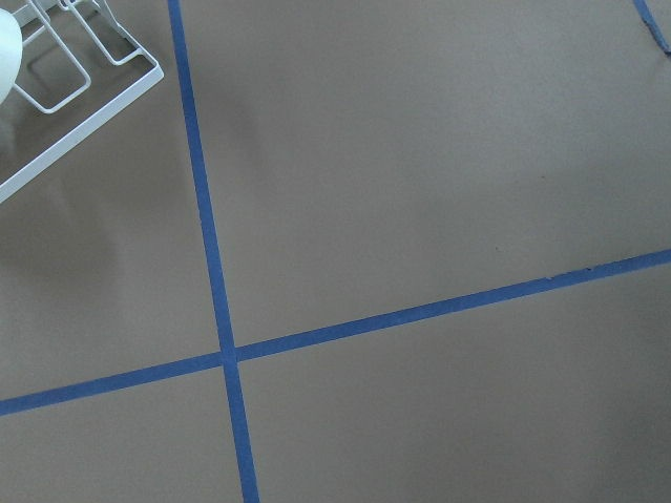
(1) Check which of the surface at column 112, row 402 and the surface at column 327, row 48 is farther from the camera.
Solution: surface at column 327, row 48
(2) How far apart are the surface at column 80, row 310 and the surface at column 65, row 69 in real space, point to point? (Unit: cm) Just the number.
Solution: 20.3
(3) What's the distance from my viewpoint to the surface at column 535, row 398? (Unit: cm) Just the number.
Solution: 32.7
(4) Is the surface at column 80, row 310 less than 10 centimeters from the camera? Write 1 for yes and 0 for no.
Solution: 0
(5) Determine whether the surface at column 65, row 69 is positioned at a distance of less than 90 centimeters from the camera. Write 1 for yes and 0 for no.
Solution: 1
(6) Report the point-to-point distance between the surface at column 206, row 167 and the surface at column 535, row 398. (Unit: cm) Just the number.
Solution: 29.1
(7) How far off is the surface at column 206, row 167 from whoever took this picture? (Unit: cm) Just the number.
Solution: 37.9
(8) How far away from the viewer does the surface at column 26, row 211 sit? (Unit: cm) Just the number.
Solution: 36.8
